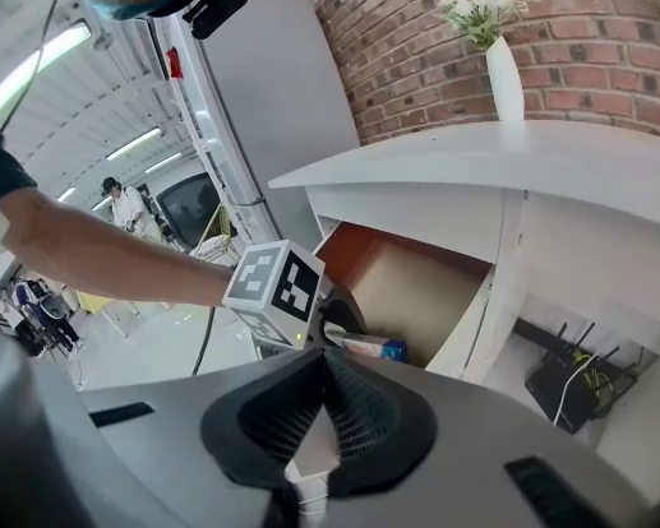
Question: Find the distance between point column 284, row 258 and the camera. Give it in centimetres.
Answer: 16.3 centimetres

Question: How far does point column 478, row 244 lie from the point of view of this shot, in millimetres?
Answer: 134 millimetres

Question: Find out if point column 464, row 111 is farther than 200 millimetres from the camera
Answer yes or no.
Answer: Yes

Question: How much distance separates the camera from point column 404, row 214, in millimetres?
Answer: 190 millimetres

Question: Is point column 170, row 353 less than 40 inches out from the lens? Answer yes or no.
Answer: No

